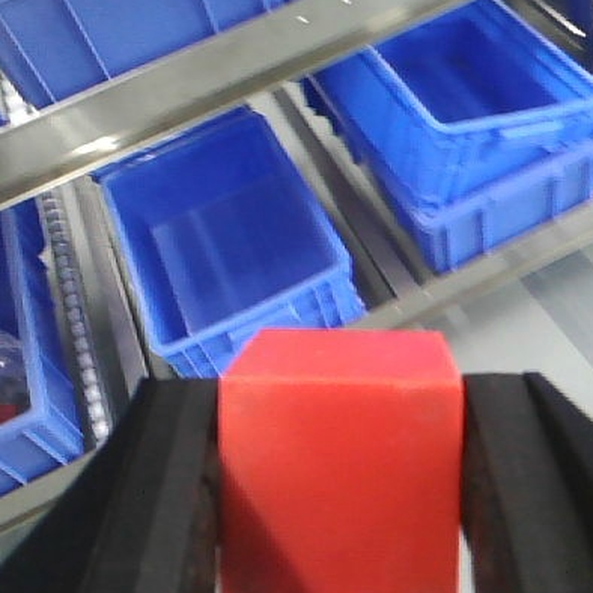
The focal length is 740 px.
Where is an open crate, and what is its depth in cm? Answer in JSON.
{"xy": [225, 241], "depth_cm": 137.7}
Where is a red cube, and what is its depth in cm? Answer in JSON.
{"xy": [339, 414], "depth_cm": 10.2}
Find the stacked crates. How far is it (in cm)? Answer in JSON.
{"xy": [486, 130], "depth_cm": 105.1}
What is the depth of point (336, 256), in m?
1.104
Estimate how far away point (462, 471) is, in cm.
10.6
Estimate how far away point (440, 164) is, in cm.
106.8
